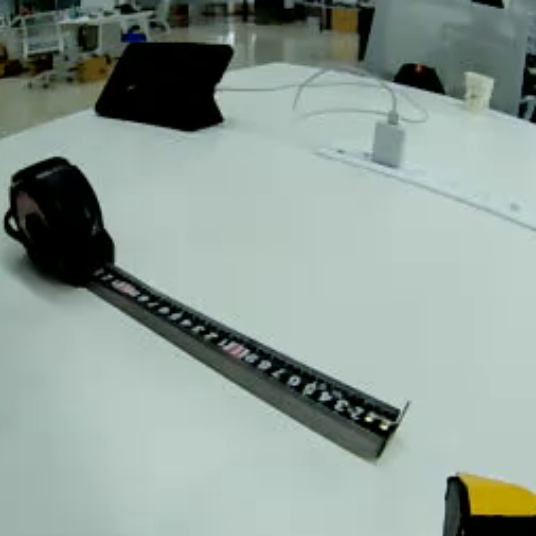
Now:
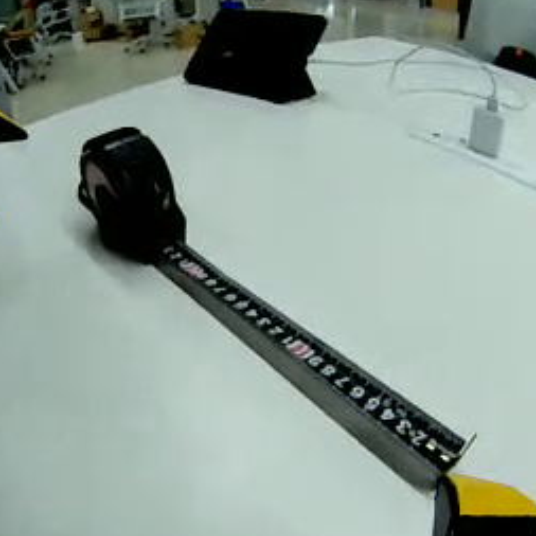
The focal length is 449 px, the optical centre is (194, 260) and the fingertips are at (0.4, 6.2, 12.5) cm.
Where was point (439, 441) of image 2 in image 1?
[377, 413]
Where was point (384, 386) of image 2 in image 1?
[318, 372]
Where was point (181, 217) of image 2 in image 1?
[109, 240]
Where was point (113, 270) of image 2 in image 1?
[45, 294]
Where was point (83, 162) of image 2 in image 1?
[14, 192]
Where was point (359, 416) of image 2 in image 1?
[300, 402]
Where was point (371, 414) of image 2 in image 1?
[311, 398]
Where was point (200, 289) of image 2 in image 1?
[133, 305]
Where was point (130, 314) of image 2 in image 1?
[66, 334]
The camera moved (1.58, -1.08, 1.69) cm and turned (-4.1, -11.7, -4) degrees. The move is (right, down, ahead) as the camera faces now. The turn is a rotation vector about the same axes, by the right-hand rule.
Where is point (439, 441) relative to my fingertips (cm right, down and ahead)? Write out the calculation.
In image 1: (377, 413)
Lens distortion: too large to triangulate
Depth by eye ≈ 17.3 cm
Right of the camera ≈ 11.3 cm
Down from the camera ≈ 8.4 cm
Offset = (right, down, depth) - fingertips = (11.3, 8.4, 17.3) - (0.4, 6.2, 12.5) = (10.9, 2.2, 4.8) cm
Between the fingers? no
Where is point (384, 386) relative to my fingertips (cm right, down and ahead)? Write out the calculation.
In image 1: (318, 372)
Lens distortion: too large to triangulate
Depth by eye ≈ 20.5 cm
Right of the camera ≈ 9.5 cm
Down from the camera ≈ 6.3 cm
Offset = (right, down, depth) - fingertips = (9.5, 6.3, 20.5) - (0.4, 6.2, 12.5) = (9.1, 0.1, 8.0) cm
Between the fingers? no
